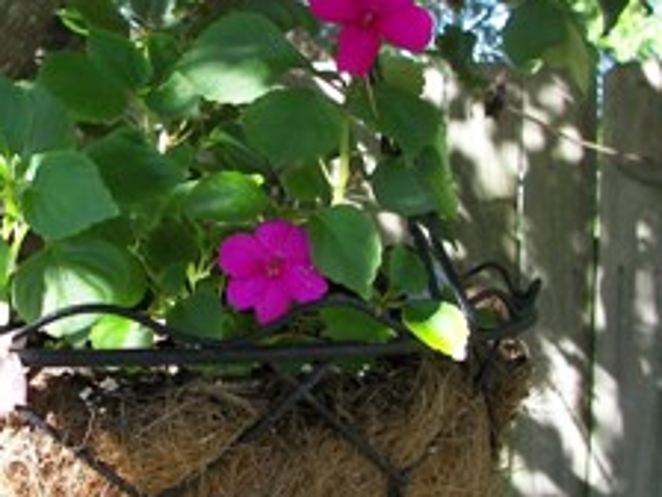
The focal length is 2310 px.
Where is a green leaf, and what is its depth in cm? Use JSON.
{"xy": [237, 57], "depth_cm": 95.8}
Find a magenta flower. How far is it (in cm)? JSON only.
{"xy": [370, 16], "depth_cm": 95.5}
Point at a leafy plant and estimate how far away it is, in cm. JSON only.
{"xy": [75, 176], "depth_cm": 90.4}
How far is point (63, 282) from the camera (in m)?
0.913
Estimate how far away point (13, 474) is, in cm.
92.2
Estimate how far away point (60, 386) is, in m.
0.921
